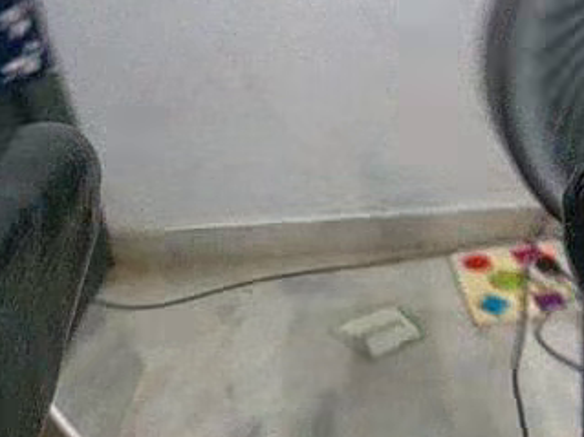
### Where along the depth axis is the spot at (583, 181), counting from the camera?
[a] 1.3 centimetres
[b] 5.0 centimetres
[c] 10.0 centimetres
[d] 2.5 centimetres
c

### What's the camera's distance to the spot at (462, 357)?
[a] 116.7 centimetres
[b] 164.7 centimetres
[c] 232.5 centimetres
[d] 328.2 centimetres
a

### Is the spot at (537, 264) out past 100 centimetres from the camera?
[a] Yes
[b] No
a

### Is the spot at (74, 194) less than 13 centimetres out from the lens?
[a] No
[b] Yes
b

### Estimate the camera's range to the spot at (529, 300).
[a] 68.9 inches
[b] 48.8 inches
b

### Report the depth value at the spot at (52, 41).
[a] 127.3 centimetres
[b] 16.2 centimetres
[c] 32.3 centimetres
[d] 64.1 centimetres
a

